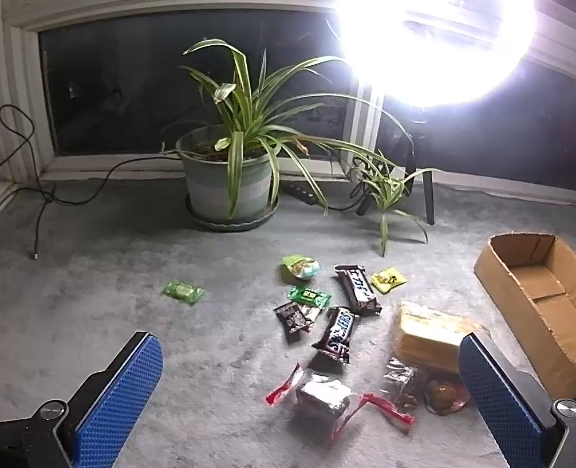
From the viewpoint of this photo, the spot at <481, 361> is 8.9 centimeters away.
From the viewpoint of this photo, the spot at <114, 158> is 66.6 centimeters away.
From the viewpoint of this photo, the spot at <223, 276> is 44.7 centimeters away.
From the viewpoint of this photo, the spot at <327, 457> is 26.7 centimeters away.
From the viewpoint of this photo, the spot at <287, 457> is 26.6 centimeters away.
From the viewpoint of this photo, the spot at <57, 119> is 62.1 centimeters away.
